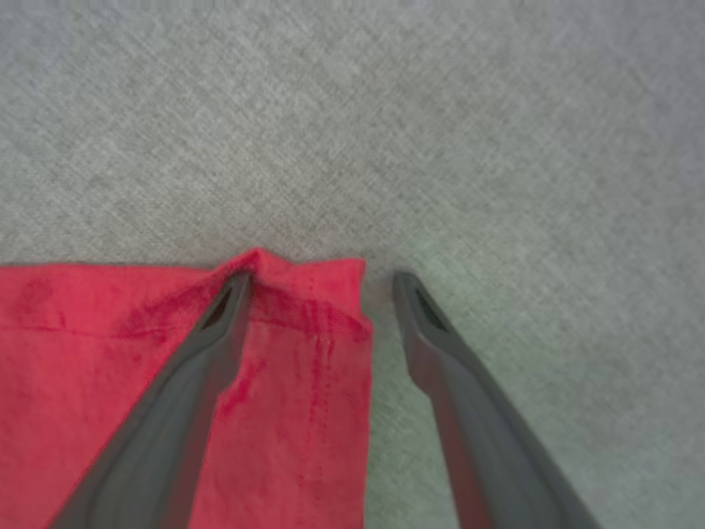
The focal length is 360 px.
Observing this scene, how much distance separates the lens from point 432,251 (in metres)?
0.104

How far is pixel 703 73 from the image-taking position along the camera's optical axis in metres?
0.113

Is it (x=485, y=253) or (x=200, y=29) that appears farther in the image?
(x=485, y=253)

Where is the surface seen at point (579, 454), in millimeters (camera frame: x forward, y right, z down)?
(134, 81, 68)

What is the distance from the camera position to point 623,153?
112mm

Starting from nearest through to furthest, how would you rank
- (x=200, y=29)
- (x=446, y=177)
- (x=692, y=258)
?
(x=200, y=29) < (x=446, y=177) < (x=692, y=258)

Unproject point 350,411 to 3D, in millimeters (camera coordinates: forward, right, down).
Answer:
(107, -1, 44)

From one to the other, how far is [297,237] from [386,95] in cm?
4.4

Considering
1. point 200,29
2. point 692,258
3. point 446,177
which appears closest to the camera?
point 200,29

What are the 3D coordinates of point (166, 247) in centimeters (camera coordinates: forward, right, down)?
(8.9, -4.9, -0.5)

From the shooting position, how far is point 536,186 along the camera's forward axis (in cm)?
10.7

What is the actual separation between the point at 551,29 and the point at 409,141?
50 millimetres

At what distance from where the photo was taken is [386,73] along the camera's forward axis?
92mm

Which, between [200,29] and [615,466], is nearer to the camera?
[200,29]

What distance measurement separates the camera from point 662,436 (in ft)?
0.465

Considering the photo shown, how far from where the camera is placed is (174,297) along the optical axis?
9.1 cm

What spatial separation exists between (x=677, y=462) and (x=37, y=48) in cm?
25.2

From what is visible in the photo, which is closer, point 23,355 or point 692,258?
point 23,355

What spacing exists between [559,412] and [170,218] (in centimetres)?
13.8

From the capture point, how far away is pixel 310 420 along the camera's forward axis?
0.106 meters

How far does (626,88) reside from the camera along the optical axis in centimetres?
10.8

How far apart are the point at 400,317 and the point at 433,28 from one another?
7.5 centimetres

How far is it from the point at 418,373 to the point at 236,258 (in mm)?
54
